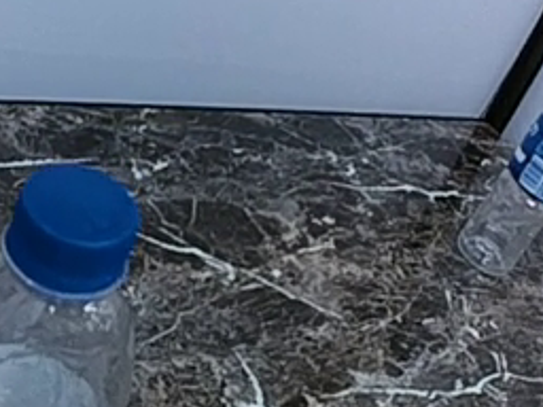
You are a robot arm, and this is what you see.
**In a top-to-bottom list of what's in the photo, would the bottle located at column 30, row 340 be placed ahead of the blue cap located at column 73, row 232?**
No

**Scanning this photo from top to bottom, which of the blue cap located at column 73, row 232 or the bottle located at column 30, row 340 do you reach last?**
The bottle

